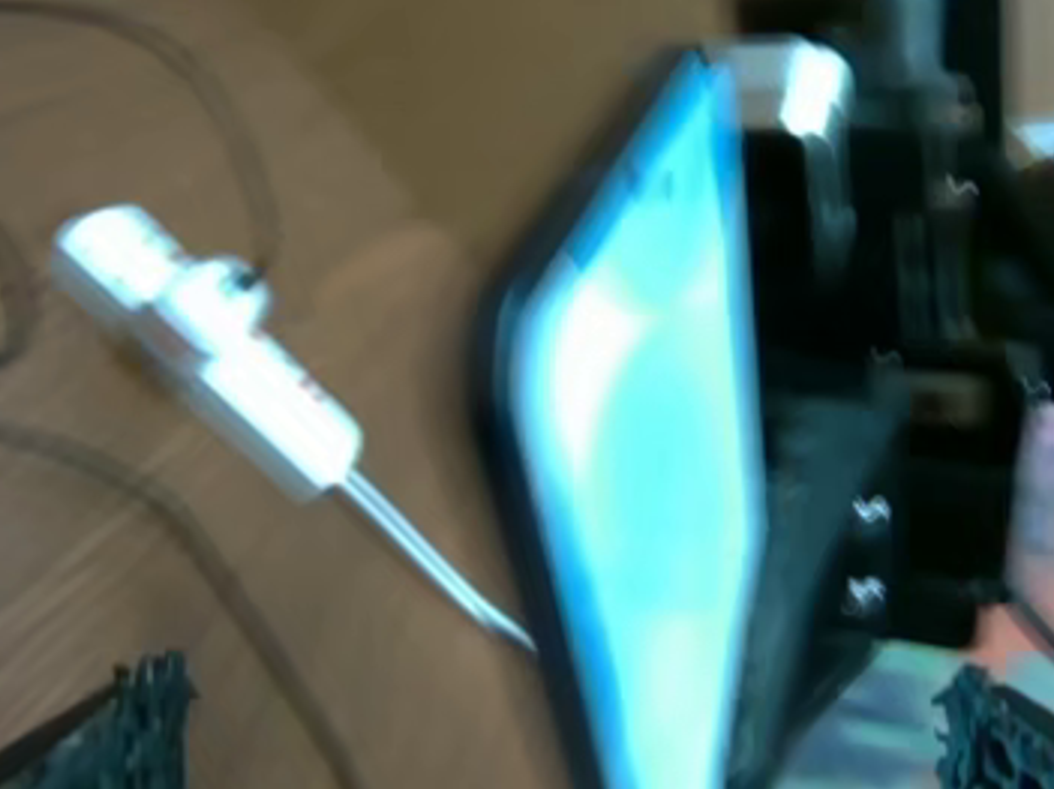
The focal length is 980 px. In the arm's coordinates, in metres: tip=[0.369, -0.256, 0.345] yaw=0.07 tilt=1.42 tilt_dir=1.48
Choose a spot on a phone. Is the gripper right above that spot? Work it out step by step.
Phone: pixel (617, 394)
Spot straight below the gripper: (566, 721)
Error right in the picture ~ -0.015 m (as if seen from straight overhead; perspective puts the point's pixel right of the landing spot)
Error up in the picture ~ 0.021 m
Picture right, in the arm's axes = (cos(yaw), sin(yaw)) = (cos(0.07), sin(0.07)) = (0.998, 0.070)
Picture up, in the arm's axes = (-sin(yaw), cos(yaw)) = (-0.070, 0.998)
Move = error right * picture right + error up * picture up = -0.015 * (0.998, 0.070) + 0.021 * (-0.070, 0.998) = (-0.016, 0.020) m
Target = tip + move = (0.369, -0.256) + (-0.016, 0.020) = (0.353, -0.236) m
Distance to move = sqrt((-0.016)**2 + 0.020**2) = 0.026 m
Lined up (within 0.02 m)? 0.026 >= 0.02, so no
